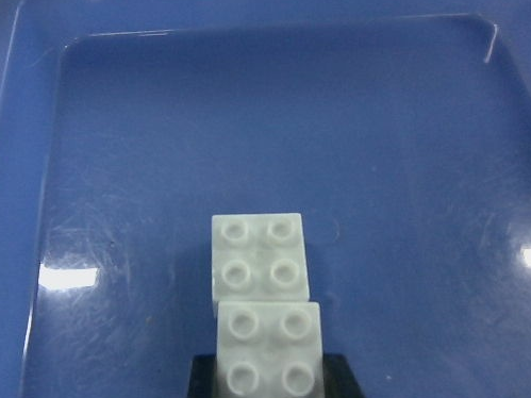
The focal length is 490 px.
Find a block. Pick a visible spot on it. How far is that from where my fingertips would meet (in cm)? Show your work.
Where the fingertips would meet: pixel (268, 385), depth: about 16.0 cm
Block: pixel (268, 353), depth: about 14.6 cm
Forward = object depth - fingertip depth = 14.6 - 16.0 = -1.4 cm
Right of the fingertips: about -0.1 cm
Down from the fingertips: about -1.4 cm
Straight-line distance = sqrt(forward^2 + right^2 + down^2) = sqrt((-1.4)^2 + (-0.1)^2 + (-1.4)^2) = 2.0 cm
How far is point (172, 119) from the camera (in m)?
0.221
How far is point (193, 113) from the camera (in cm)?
22.3
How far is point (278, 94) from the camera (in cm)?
22.8
